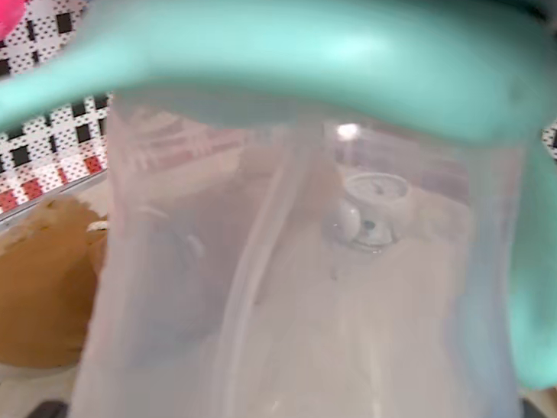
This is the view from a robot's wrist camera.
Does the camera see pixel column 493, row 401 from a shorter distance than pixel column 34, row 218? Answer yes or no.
yes

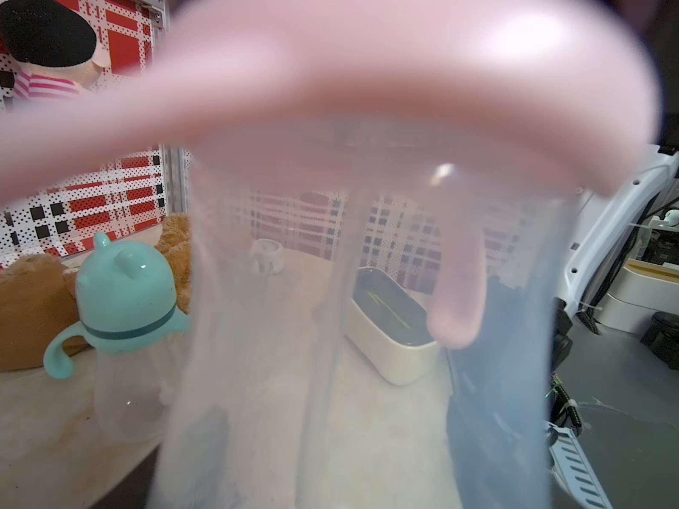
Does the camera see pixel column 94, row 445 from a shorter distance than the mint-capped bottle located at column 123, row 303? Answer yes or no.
no

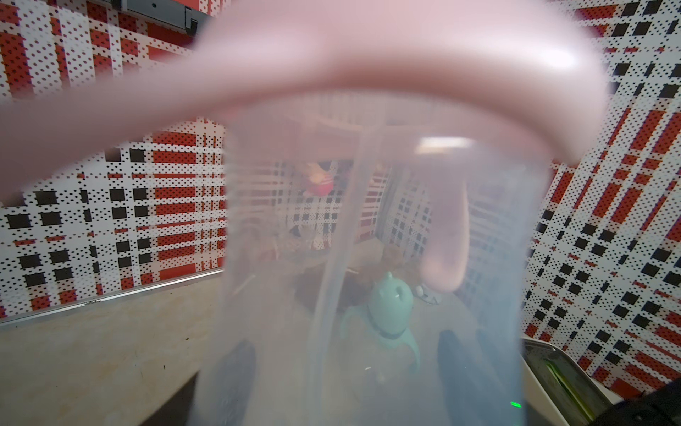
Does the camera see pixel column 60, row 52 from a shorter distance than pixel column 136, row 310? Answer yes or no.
yes

